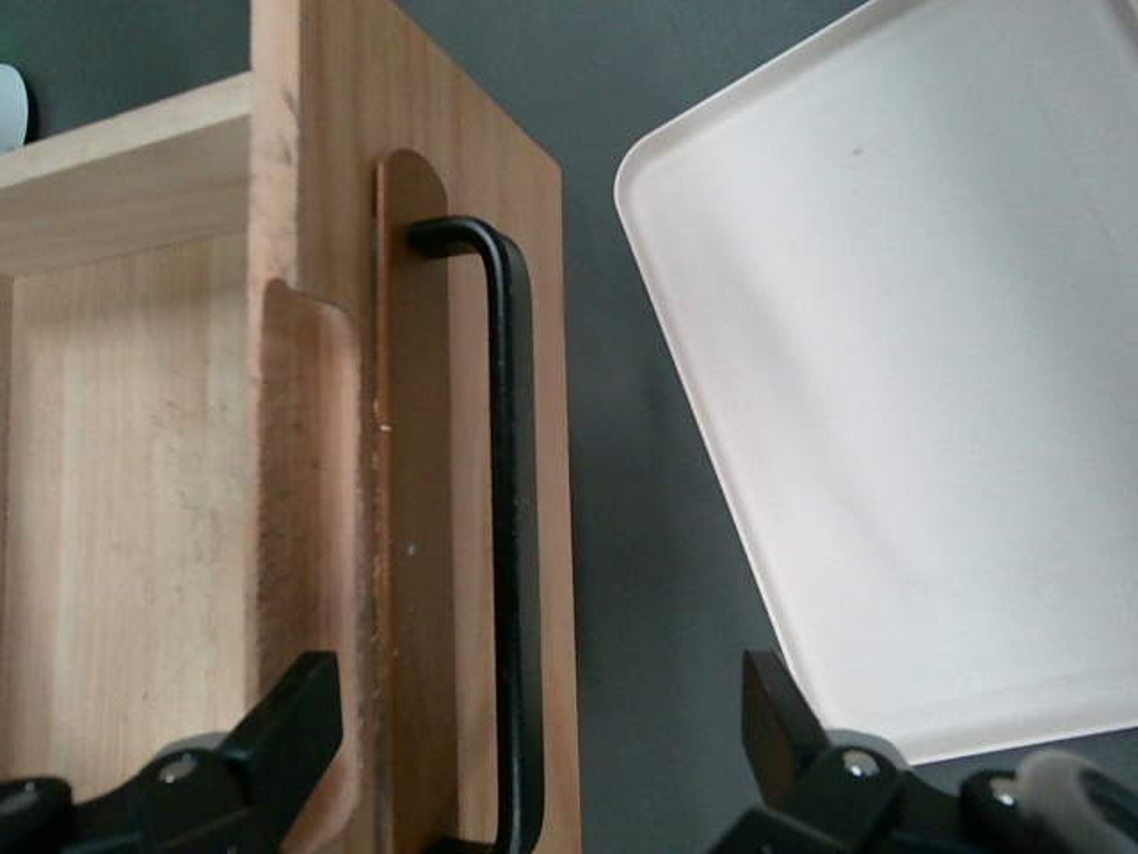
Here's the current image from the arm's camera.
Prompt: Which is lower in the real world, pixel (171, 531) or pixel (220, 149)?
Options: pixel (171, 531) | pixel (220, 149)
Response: pixel (171, 531)

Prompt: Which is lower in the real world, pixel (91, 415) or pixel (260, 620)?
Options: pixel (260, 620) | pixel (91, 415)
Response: pixel (91, 415)

